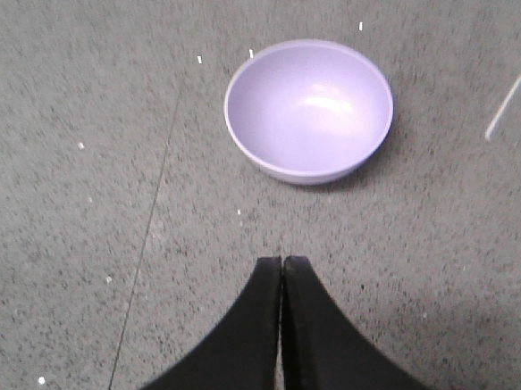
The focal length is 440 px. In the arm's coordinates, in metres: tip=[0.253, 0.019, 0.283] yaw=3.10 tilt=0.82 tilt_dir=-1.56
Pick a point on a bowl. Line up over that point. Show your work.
Bowl: pixel (308, 103)
Where the gripper would land: (293, 353)
Offset right in the picture ~ 0.013 m
Offset up in the picture ~ 0.212 m
Picture right, in the arm's axes = (cos(yaw), sin(yaw)) = (cos(3.10), sin(3.10)) = (-0.999, 0.042)
Picture up, in the arm's axes = (-sin(yaw), cos(yaw)) = (-0.042, -0.999)
Move = offset right * picture right + offset up * picture up = 0.013 * (-0.999, 0.042) + 0.212 * (-0.042, -0.999) = (-0.022, -0.211) m
Target = tip + move = (0.253, 0.019) + (-0.022, -0.211) = (0.231, -0.192) m
Length of the move = sqrt((-0.022)**2 + (-0.211)**2) = 0.212 m
Lined up before moving (within 0.02 m)? 0.212 >= 0.02, so no
